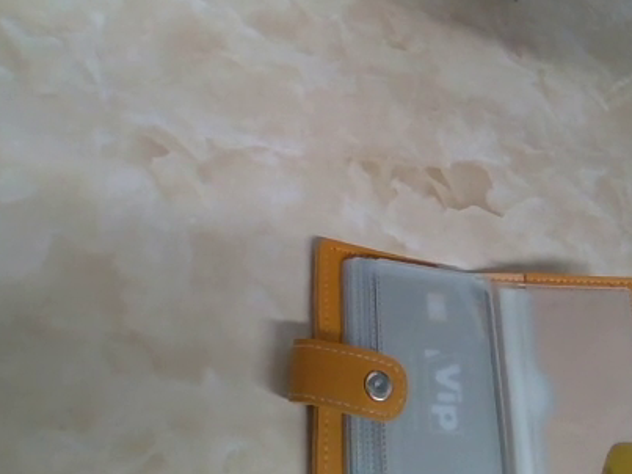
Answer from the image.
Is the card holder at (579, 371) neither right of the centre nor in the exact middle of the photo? No.
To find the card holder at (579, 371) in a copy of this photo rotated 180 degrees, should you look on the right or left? Left.
